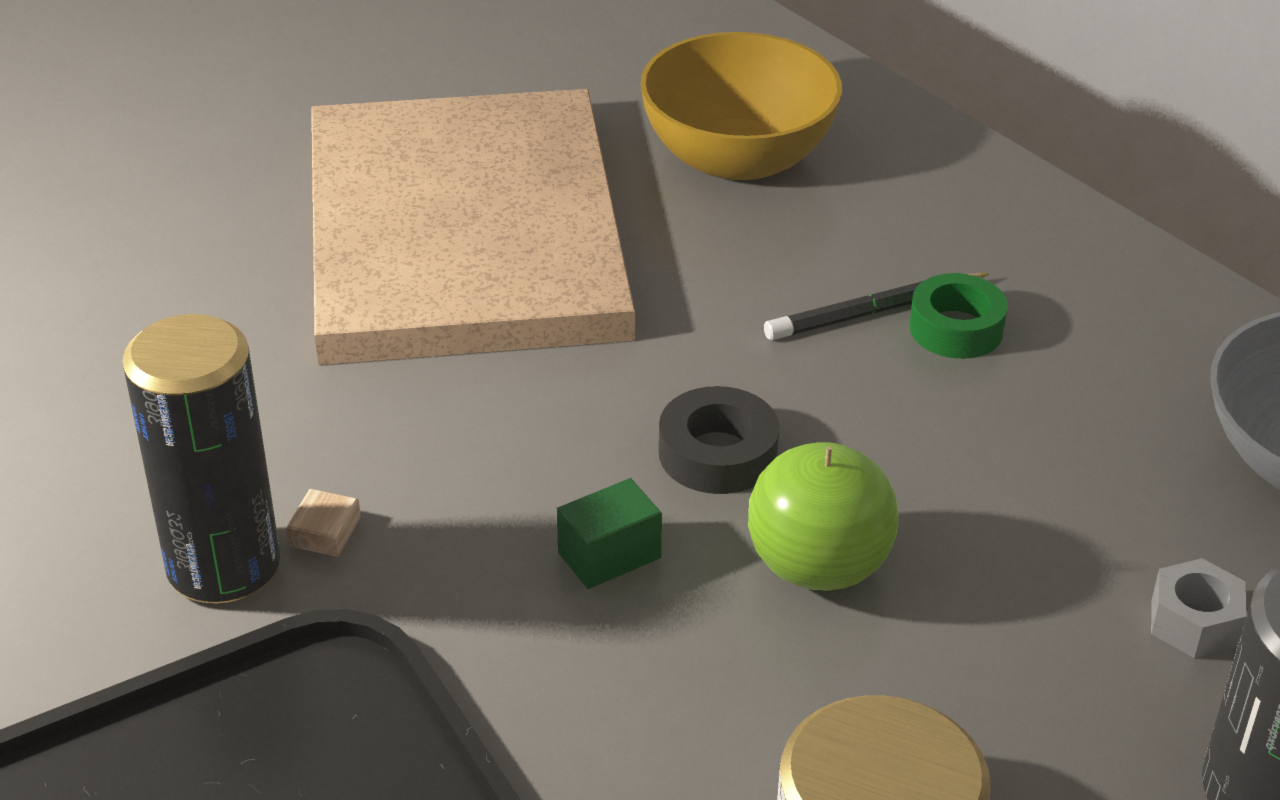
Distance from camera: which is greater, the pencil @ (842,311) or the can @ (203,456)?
pencil

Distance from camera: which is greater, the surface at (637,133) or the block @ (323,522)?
surface at (637,133)

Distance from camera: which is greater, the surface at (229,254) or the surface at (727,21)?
surface at (727,21)

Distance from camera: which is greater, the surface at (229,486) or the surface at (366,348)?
surface at (366,348)

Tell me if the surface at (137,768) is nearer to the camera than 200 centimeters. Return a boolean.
True

